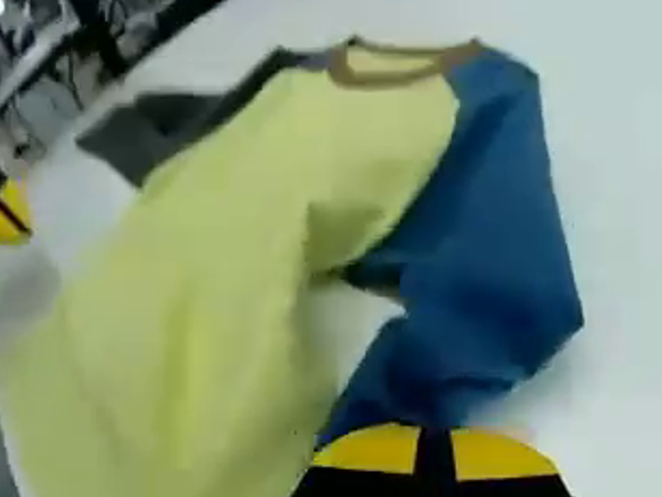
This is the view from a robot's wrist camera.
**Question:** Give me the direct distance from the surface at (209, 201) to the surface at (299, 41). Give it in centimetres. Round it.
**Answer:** Around 24 centimetres

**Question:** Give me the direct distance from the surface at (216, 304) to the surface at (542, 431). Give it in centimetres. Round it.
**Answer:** Around 17 centimetres

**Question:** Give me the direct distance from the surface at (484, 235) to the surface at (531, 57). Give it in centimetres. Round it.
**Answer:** Around 19 centimetres

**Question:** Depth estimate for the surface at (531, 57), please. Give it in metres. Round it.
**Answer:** Around 0.28 metres

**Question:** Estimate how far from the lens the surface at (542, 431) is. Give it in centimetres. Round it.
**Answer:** Around 14 centimetres

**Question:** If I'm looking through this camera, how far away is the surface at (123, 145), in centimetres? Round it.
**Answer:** Around 46 centimetres

